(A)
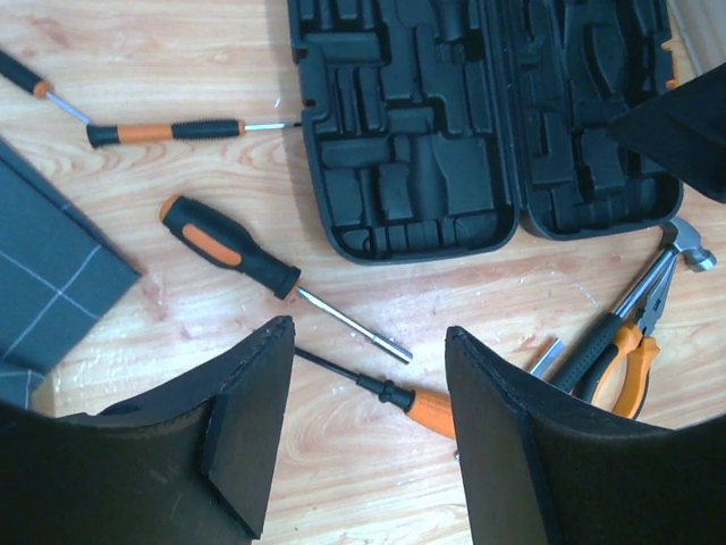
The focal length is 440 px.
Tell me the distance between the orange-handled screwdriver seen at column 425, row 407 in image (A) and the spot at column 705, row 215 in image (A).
about 12.5 inches

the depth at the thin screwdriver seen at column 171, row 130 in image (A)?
about 11.3 inches

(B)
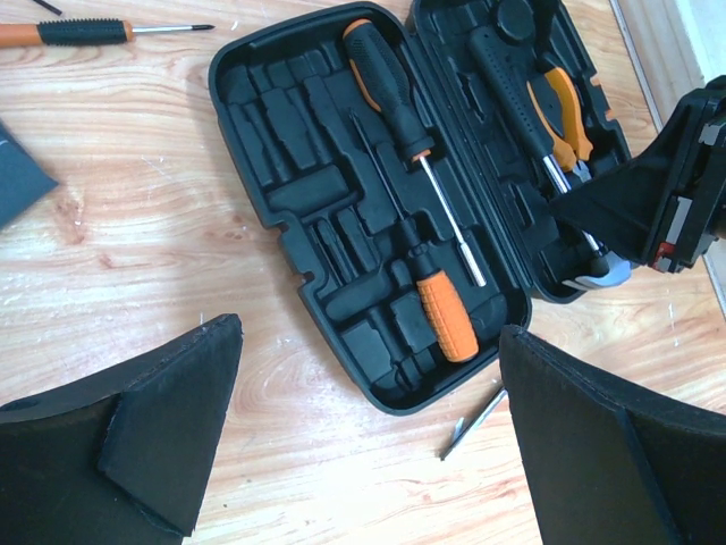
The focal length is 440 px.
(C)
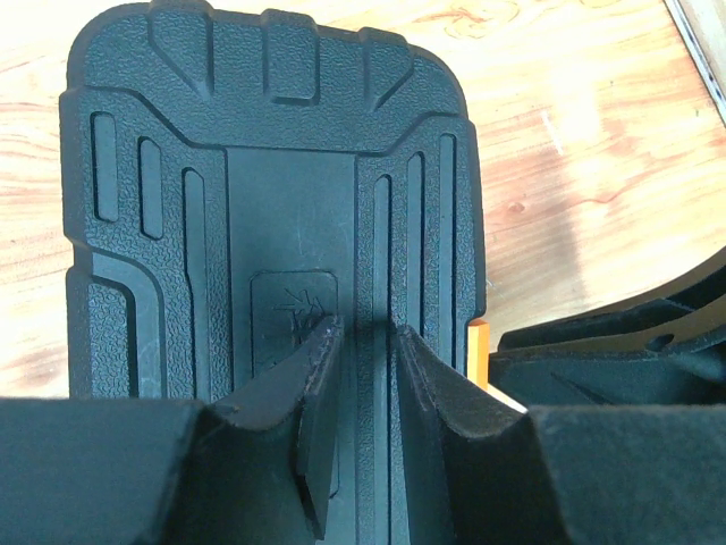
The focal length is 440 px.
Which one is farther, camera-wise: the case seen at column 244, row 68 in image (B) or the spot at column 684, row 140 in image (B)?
the case seen at column 244, row 68 in image (B)

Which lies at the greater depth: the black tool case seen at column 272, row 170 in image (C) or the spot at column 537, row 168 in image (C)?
the spot at column 537, row 168 in image (C)

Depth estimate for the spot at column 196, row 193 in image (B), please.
about 10.8 inches

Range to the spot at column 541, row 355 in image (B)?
about 4.4 inches

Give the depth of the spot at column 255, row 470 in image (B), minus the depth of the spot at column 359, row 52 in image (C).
5.2 inches

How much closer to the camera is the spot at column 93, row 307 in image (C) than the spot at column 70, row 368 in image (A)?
6.2 inches

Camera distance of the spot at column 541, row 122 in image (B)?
about 12.8 inches

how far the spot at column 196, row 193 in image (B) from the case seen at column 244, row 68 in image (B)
about 3.3 inches

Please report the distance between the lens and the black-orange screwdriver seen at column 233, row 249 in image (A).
about 11.0 inches

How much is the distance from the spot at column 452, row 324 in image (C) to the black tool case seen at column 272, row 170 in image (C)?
about 3.2 inches

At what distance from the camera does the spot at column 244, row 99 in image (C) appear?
about 5.3 inches

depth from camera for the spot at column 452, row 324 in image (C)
about 6.3 inches

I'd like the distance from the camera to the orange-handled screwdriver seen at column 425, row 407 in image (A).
about 12.5 inches

